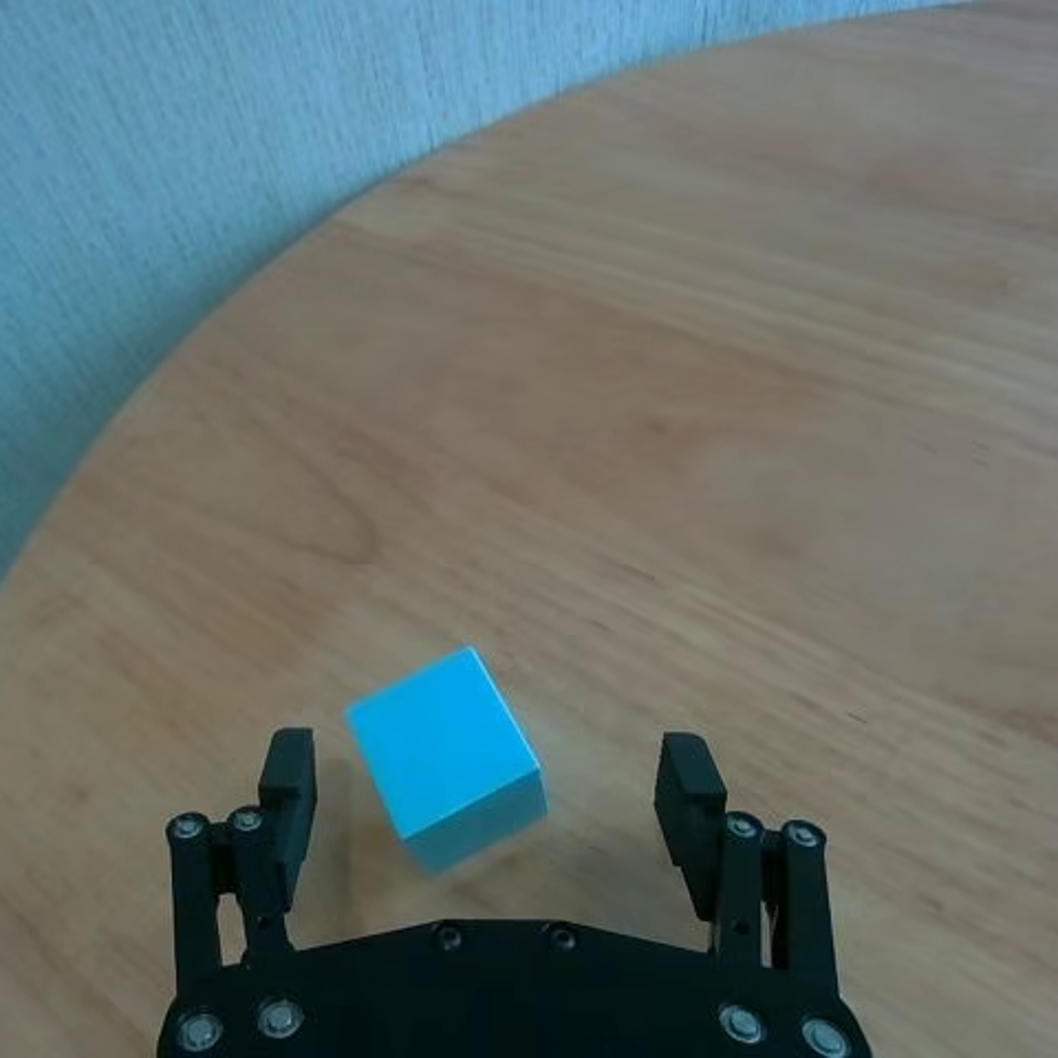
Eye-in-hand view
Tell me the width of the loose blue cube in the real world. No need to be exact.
For the loose blue cube, the width is 30 mm.

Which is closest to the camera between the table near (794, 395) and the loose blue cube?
Between the table and the loose blue cube, the one more in the foreground is the loose blue cube.

